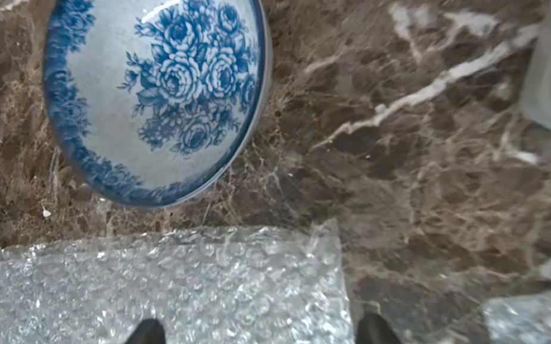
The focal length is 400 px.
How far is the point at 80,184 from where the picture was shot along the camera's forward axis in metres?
0.26

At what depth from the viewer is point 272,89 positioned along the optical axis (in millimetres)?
204

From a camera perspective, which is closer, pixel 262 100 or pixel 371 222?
pixel 262 100

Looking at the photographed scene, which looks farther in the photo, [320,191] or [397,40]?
[320,191]

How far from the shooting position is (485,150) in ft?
0.56

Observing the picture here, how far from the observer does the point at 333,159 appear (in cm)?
19.6

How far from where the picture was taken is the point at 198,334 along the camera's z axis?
23.2 centimetres

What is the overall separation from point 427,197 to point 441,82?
47 mm

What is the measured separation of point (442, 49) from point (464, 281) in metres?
0.09

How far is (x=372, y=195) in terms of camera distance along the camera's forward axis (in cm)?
19.1

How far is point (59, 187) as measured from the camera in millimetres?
263

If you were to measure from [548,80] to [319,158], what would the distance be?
3.80 inches

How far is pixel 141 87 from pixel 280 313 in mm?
131

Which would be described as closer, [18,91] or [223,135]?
[223,135]

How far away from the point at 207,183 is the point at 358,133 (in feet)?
0.25

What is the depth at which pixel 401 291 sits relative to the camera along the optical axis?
7.48 inches

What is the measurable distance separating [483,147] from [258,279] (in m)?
0.12

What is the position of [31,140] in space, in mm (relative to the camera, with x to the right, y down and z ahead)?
(-168, -21, 269)

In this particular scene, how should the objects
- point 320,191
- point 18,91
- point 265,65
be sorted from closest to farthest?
point 265,65 < point 320,191 < point 18,91

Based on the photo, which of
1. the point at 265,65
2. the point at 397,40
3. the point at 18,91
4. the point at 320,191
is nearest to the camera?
the point at 265,65

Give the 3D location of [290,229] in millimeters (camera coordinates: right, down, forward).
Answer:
(7, 25, 206)

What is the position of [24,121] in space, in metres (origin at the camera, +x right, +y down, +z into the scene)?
(-0.175, -0.034, 0.271)

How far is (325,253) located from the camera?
0.19 m
